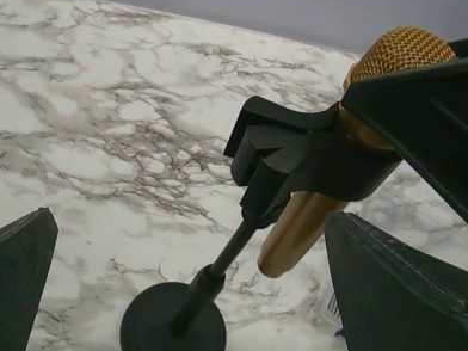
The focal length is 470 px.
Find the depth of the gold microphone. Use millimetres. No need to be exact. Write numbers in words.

two hundred eleven millimetres

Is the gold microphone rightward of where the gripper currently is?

yes

